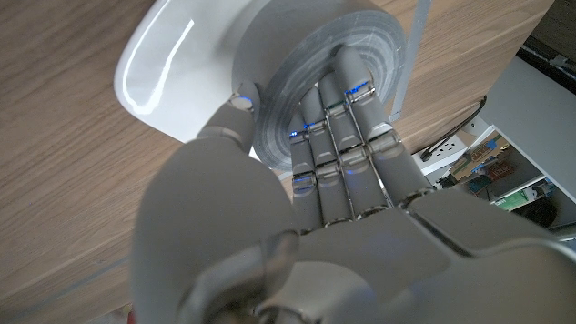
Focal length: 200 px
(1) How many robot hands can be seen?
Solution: There is one robot hand.
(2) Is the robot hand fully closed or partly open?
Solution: partly open
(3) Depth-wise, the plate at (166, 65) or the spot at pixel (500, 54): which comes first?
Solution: The plate at (166, 65).
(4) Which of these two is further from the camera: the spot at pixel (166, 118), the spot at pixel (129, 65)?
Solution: The spot at pixel (166, 118).
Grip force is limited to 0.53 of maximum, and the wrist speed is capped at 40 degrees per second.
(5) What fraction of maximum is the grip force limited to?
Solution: The grip force is limited to 0.53 of maximum.
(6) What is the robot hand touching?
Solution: a round grey roll-like object
